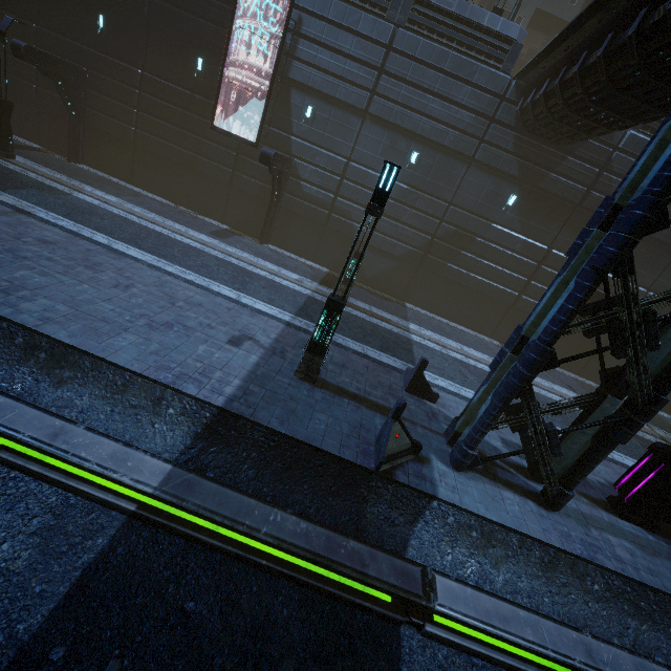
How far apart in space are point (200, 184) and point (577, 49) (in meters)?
18.2

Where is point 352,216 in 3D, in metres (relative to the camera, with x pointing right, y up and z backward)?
(0.99, 6.79, -19.16)

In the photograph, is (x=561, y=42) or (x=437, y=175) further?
(x=437, y=175)

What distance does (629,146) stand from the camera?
16156 millimetres

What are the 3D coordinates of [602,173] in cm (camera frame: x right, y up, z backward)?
(1332, 809, -1675)

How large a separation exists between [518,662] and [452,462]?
3.54 metres

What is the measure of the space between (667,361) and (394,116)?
15.9 m

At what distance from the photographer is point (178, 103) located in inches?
717

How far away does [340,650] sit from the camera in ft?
17.1

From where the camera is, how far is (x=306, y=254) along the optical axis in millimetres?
20562

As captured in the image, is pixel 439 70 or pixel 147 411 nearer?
pixel 147 411

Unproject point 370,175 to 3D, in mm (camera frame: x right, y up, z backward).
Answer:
(1907, 8682, -18219)

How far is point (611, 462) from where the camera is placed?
12.0 metres

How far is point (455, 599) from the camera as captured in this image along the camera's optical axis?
584cm

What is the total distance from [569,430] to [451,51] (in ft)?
57.5

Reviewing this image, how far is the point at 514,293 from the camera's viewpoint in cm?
1950

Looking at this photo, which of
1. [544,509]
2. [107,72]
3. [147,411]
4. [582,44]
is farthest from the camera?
[107,72]

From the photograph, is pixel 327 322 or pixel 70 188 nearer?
pixel 327 322

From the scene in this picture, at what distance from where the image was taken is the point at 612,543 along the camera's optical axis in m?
8.16

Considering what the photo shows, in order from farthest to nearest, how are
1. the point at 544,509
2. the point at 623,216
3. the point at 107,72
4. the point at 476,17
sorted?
the point at 107,72
the point at 476,17
the point at 544,509
the point at 623,216

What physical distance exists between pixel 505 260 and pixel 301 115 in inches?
537

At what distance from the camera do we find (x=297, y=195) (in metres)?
19.2

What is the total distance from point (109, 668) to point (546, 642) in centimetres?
675
